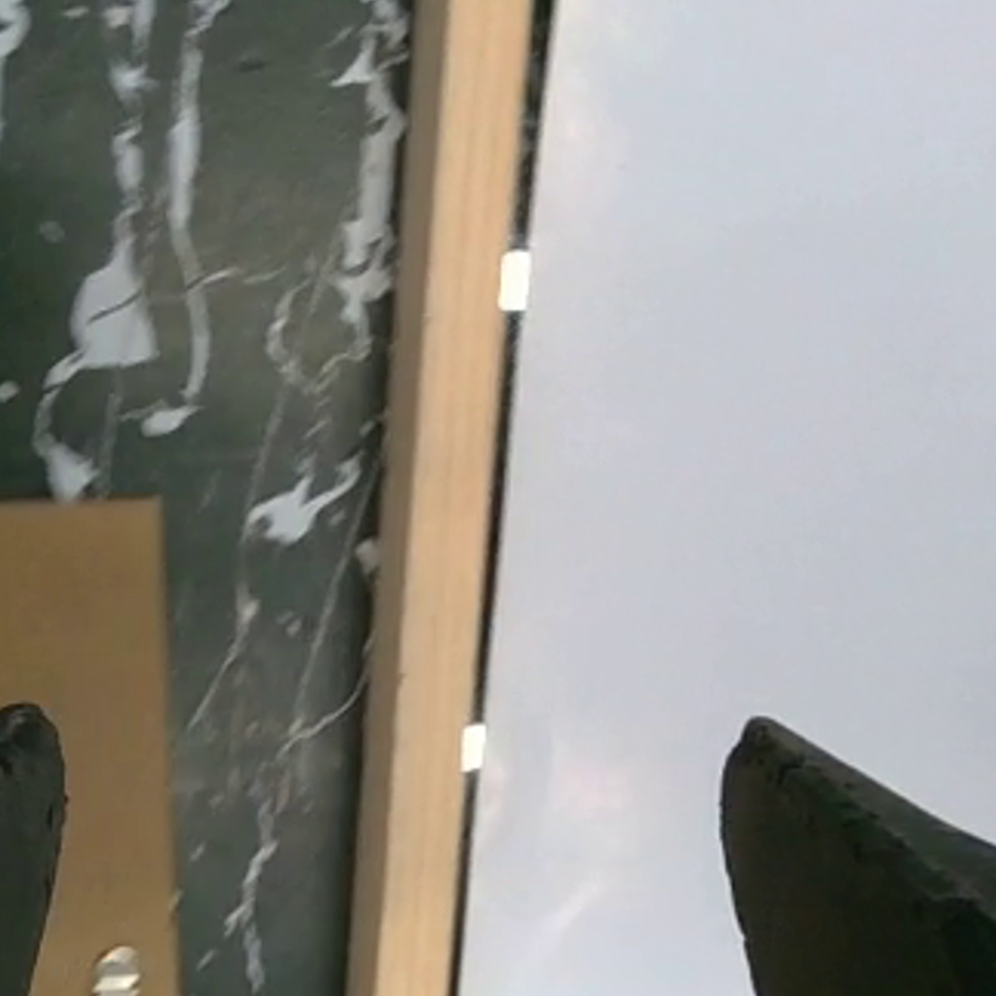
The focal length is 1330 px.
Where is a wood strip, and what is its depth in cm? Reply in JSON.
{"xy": [456, 312], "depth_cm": 24.7}
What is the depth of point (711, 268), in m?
0.27
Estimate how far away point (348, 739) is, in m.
0.27
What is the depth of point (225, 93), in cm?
23.6
